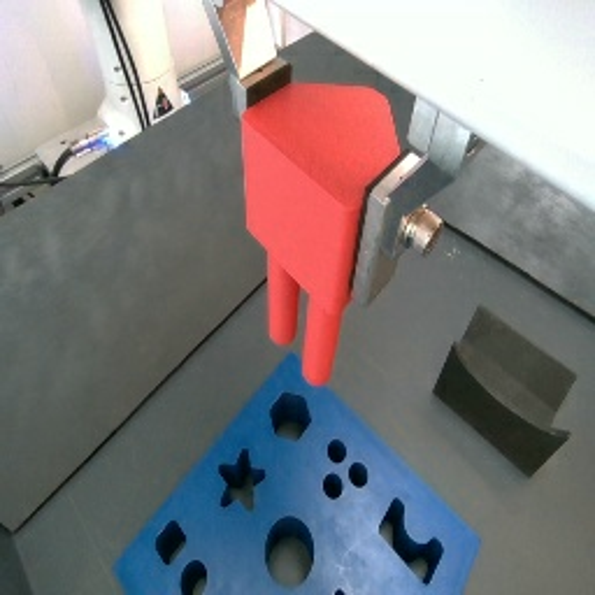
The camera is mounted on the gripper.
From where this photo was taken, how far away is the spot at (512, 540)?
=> ~0.365 m
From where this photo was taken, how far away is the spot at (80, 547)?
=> ~0.364 m
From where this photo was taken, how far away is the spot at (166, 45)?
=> ~0.543 m
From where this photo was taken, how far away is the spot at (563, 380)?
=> ~0.423 m
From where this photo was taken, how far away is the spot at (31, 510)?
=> ~0.375 m
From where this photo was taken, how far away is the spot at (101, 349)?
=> ~0.413 m
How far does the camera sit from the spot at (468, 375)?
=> ~0.396 m
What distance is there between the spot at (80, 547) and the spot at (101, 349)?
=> ~0.153 m
